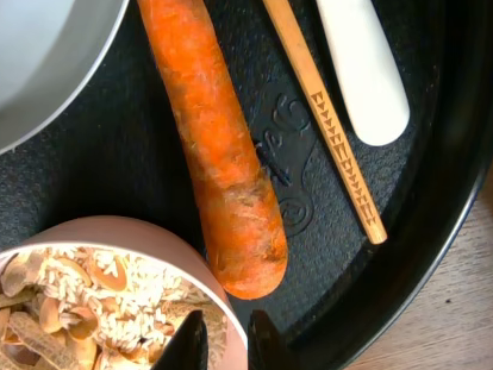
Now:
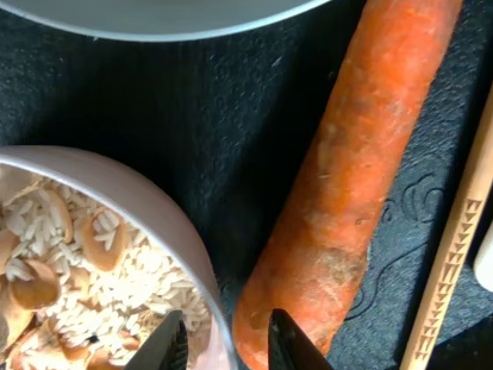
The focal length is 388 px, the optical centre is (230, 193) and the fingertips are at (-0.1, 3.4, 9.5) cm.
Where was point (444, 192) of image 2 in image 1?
[299, 99]
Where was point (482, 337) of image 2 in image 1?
[411, 180]
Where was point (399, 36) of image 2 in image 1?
[169, 35]
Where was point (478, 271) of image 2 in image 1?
[361, 137]
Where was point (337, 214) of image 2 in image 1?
[216, 163]
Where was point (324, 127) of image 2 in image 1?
[175, 115]
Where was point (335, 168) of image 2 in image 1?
[194, 136]
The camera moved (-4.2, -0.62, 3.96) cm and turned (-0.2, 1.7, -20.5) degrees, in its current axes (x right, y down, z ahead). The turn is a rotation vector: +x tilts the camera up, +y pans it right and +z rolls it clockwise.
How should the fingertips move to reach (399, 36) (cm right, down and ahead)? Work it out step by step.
Same point in image 1: (169, 35)
Lens distortion: small
Without the rotation = (169, 35) rotated by (0.2, -1.7, 20.5) degrees = (217, 20)
Disparity in x = 217 - 399 = -182 px
Pixels from centre = 217 - 230 = -13 px
Depth = (focal length * move right - pixels from centre * move ahead) / disparity = (388 * (-4.2) - (-13) * 3.96) / (-182) = (-1629.6 - (-51.48)) / (-182) = -1578.12 / (-182) = 8.7 cm
Right of the camera = (x - centre x) * depth / focal length = (399 - 230) * 8.7 / 388 = 3.8 cm
Down from the camera = (y - centre y) * depth / focal length = (36 - 193) * 8.7 / 388 = -3.5 cm
From the fingertips = (right, down, depth) - fingertips = (3.8, -3.5, 8.7) - (-0.1, 3.4, 9.5) = (3.9, -6.9, -0.8) cm
Would the fingertips close on that exact spot? no
